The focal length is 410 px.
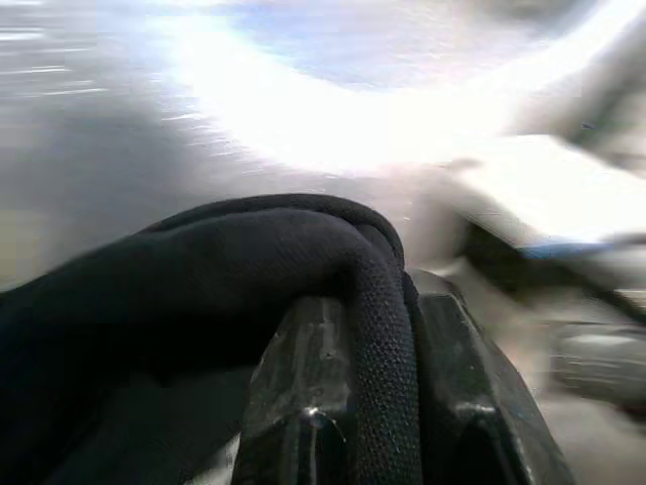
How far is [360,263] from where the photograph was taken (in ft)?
0.25

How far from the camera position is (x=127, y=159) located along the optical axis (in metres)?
0.18

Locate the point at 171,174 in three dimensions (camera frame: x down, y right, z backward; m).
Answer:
(-0.032, -0.074, -0.194)

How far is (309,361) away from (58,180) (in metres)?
0.15

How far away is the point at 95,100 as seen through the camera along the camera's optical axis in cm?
16.3

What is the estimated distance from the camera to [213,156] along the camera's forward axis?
20.2cm

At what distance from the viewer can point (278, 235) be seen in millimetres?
78

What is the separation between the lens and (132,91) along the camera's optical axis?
6.77 inches

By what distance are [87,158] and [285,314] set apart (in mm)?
139

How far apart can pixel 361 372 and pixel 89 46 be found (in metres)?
0.16

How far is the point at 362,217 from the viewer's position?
9.5 cm

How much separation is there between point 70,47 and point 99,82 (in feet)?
0.05

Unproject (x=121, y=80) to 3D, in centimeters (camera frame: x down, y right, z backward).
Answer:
(-6.6, -8.4, -16.8)

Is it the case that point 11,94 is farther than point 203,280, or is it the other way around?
point 11,94

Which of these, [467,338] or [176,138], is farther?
[176,138]

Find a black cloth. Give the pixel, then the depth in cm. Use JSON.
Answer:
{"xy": [203, 273], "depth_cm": 8.0}

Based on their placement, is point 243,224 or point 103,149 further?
point 103,149

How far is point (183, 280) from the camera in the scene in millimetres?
82
